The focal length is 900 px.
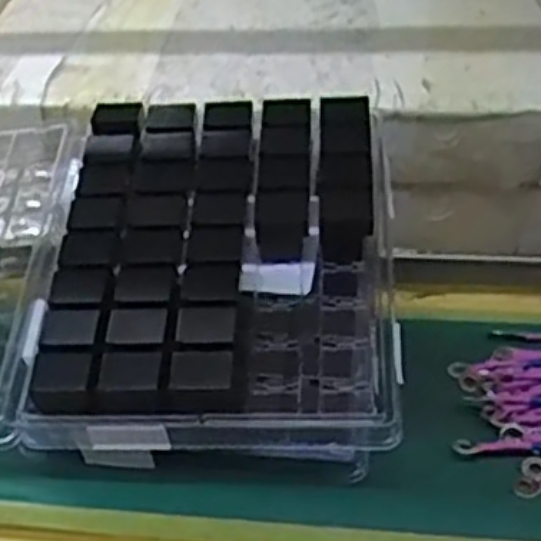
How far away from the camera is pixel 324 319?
0.447 metres

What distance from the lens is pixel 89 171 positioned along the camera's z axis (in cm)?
48.3

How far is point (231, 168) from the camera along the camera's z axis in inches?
18.91

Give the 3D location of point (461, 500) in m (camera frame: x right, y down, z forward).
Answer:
(0.086, 0.103, 0.403)

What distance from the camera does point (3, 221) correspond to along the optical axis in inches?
20.14

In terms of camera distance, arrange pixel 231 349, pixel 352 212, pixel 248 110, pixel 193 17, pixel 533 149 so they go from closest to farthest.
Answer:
pixel 231 349
pixel 352 212
pixel 248 110
pixel 533 149
pixel 193 17

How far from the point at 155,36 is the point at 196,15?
0.149ft

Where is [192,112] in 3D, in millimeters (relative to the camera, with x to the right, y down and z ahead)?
(-44, -89, 511)

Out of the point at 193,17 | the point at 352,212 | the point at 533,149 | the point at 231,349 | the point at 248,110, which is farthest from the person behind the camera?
the point at 193,17

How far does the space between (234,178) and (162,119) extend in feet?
0.217

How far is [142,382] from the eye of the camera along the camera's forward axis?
15.24 inches

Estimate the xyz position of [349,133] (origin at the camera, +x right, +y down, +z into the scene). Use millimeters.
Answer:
(42, -72, 486)

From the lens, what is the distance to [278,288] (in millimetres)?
456

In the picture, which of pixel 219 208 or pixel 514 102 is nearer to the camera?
pixel 219 208

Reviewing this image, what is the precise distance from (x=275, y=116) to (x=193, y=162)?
54 millimetres

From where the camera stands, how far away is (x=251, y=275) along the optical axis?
46.3cm

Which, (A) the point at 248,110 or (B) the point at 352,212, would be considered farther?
(A) the point at 248,110

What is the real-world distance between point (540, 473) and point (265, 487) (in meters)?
0.127

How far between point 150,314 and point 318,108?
16.6cm

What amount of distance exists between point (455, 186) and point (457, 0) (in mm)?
152

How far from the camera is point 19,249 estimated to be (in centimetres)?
48.5

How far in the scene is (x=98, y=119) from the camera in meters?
0.513
